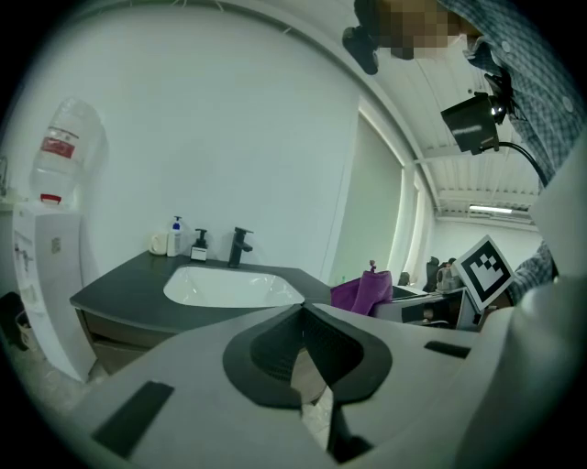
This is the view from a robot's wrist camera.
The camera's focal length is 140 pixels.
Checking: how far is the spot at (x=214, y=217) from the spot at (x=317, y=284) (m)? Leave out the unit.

0.598

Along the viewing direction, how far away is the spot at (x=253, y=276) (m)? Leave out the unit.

0.612

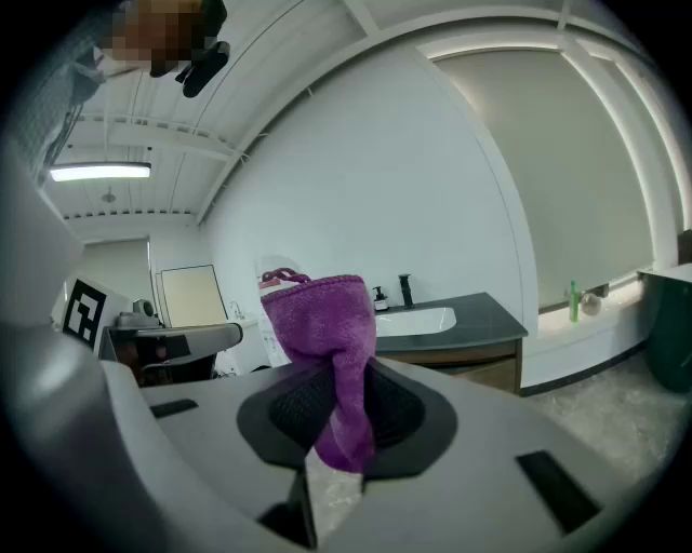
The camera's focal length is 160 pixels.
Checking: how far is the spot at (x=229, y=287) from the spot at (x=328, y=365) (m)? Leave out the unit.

2.762

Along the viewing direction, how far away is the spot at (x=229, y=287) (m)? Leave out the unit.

2.180

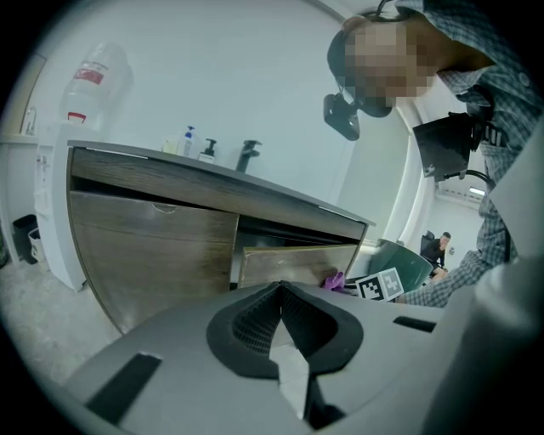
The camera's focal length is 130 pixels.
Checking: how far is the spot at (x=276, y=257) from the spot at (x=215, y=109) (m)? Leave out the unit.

0.723

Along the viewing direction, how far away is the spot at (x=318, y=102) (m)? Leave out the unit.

0.637

